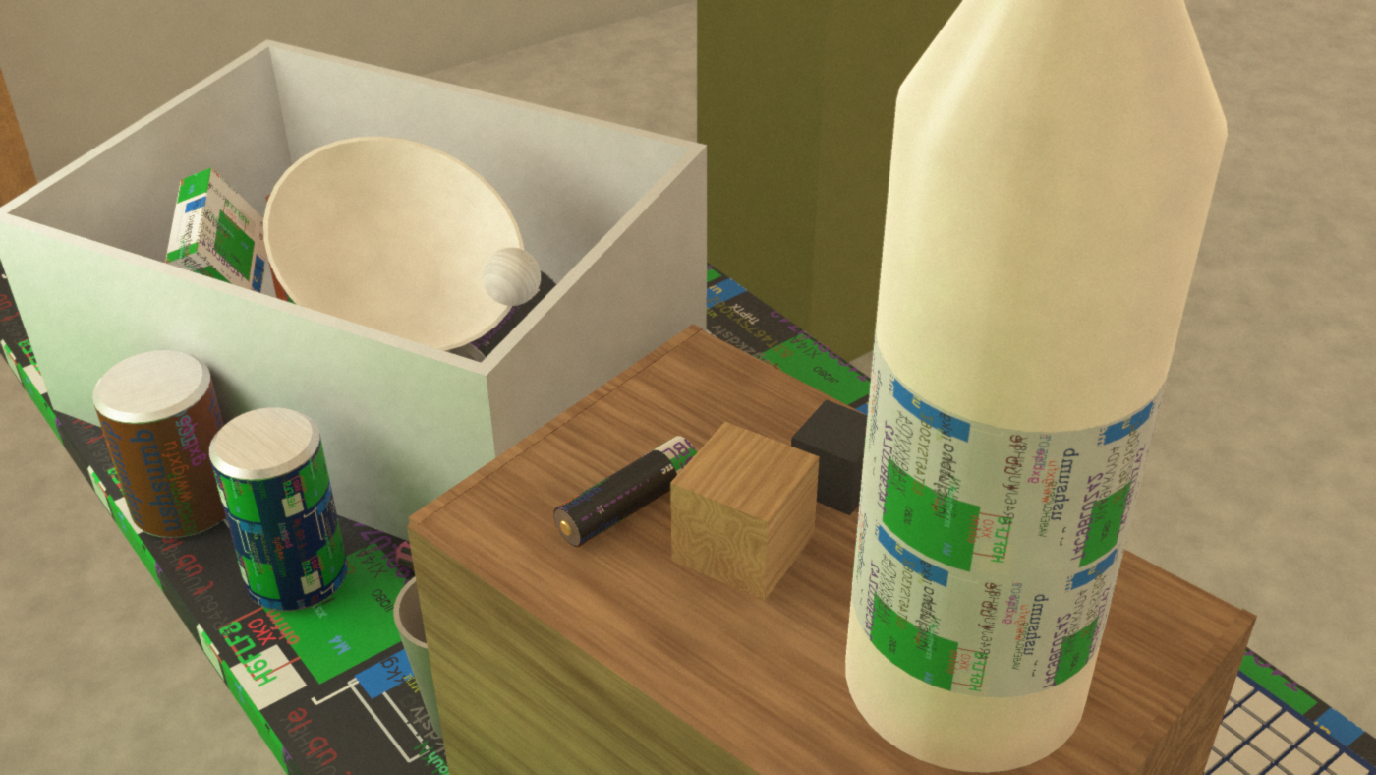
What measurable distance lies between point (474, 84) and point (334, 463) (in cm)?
260.8

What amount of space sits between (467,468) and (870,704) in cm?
46.0

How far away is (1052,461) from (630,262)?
0.619 m

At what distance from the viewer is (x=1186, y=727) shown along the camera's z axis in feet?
1.829

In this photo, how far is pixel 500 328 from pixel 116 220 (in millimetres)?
304

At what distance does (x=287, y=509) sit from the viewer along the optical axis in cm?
90.5

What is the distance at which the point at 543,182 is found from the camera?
1.166 meters

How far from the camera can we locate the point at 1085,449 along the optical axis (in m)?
0.427

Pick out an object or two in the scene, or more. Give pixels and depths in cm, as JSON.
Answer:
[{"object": "block", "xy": [835, 453], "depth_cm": 60.4}, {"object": "ball", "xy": [511, 276], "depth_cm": 99.9}]

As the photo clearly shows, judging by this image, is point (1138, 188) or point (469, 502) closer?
point (1138, 188)

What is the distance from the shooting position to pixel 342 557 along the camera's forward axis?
3.184 feet

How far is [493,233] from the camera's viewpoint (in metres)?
1.074

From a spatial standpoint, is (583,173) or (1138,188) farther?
(583,173)

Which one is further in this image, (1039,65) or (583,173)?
(583,173)

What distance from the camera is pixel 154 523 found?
1002 millimetres

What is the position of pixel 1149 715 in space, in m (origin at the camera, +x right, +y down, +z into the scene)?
(0.166, 0.118, 0.537)

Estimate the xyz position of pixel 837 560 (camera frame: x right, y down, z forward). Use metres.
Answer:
(0.060, 0.069, 0.598)

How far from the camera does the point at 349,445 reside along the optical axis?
978 millimetres
